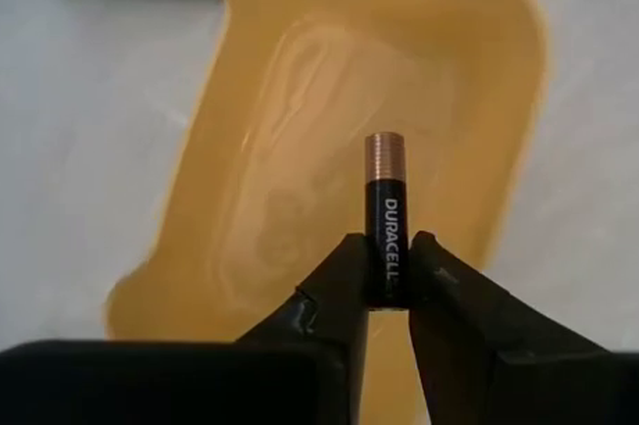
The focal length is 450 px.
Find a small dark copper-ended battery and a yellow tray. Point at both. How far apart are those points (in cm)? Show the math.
Small dark copper-ended battery: at (386, 159), depth ≈ 10.6 cm
Yellow tray: at (361, 54), depth ≈ 18.6 cm
Difference across the image ≈ 4.7 cm
Depth difference = 18.6 − 10.6 = 8.0 cm
Total distance = √(difference across the image² + depth difference²) = √(4.7² + 8.0²) = 9.3 cm
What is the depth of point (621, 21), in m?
0.183
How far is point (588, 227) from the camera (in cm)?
18.5
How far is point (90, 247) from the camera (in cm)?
20.0
